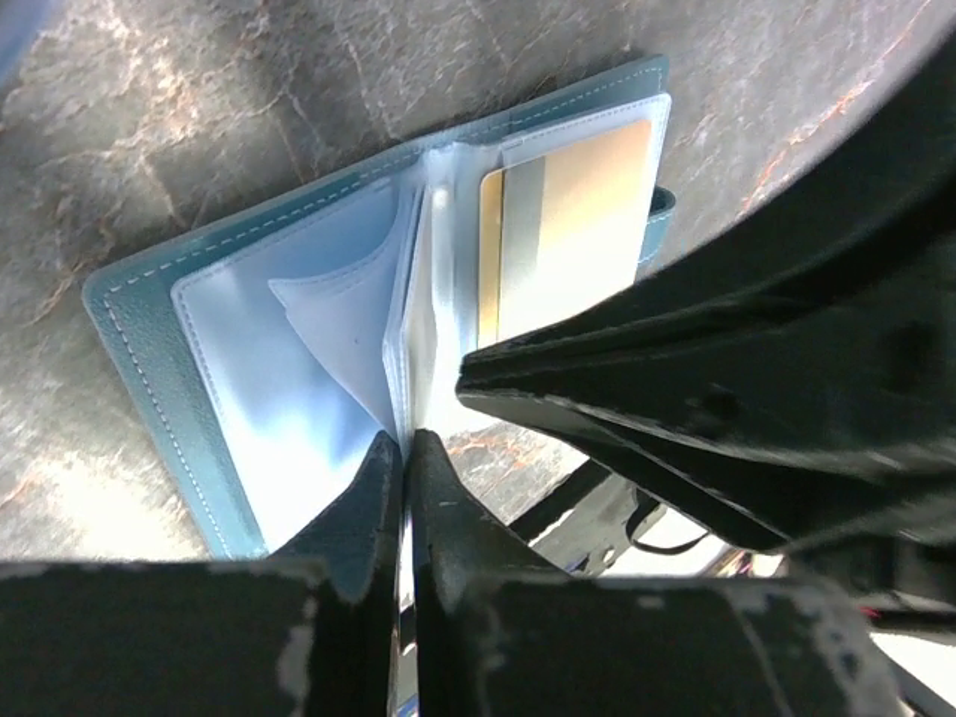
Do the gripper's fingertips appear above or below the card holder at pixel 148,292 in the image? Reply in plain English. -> The gripper's fingertips appear below the card holder at pixel 148,292 in the image.
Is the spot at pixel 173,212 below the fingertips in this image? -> No.
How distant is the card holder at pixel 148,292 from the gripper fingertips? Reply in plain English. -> The card holder at pixel 148,292 is 6.4cm away.
